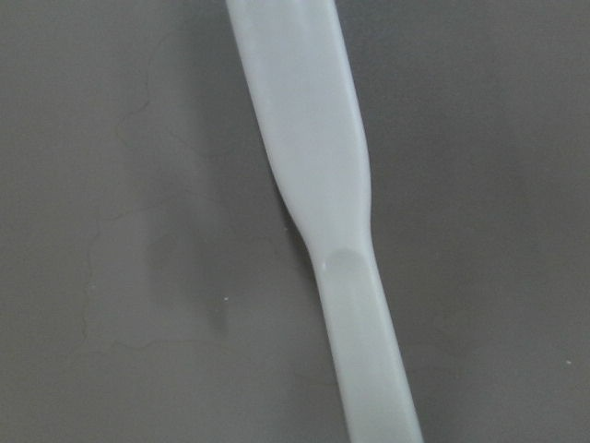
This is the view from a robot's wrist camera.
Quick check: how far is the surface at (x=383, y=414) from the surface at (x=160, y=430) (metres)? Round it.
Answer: 0.12 metres
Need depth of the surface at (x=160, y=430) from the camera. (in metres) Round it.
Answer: 0.22 metres
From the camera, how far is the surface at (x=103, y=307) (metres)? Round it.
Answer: 0.21 metres
